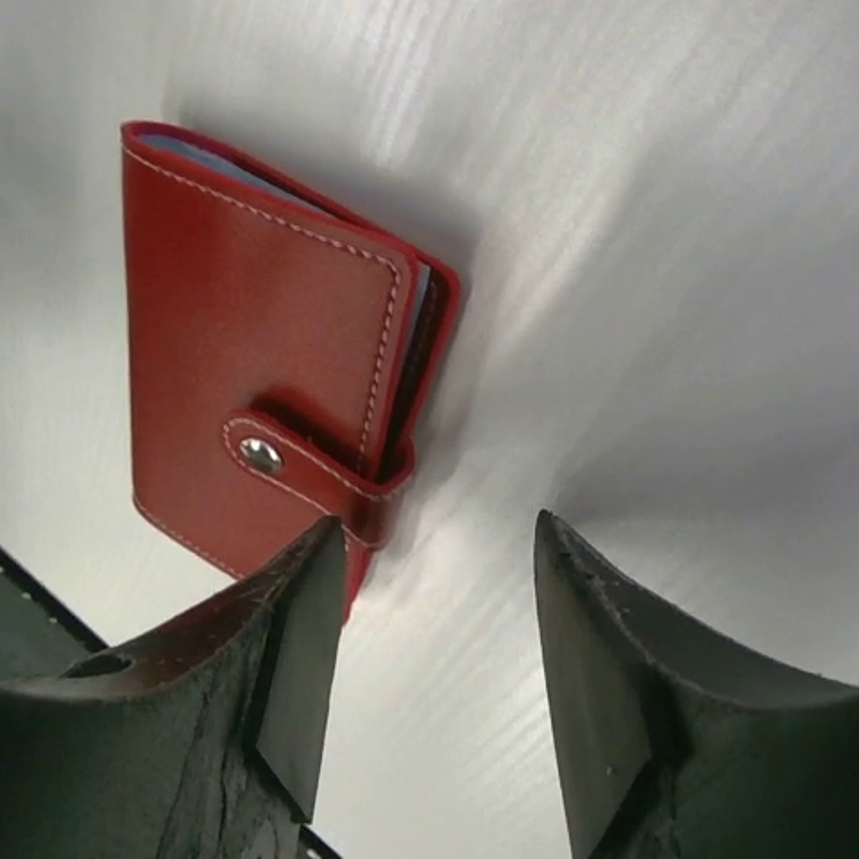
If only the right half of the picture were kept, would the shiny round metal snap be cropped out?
yes
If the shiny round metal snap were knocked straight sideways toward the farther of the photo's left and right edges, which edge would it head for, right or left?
right
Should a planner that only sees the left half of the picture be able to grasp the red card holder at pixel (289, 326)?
yes
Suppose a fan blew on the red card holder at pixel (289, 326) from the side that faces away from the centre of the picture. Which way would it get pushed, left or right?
right
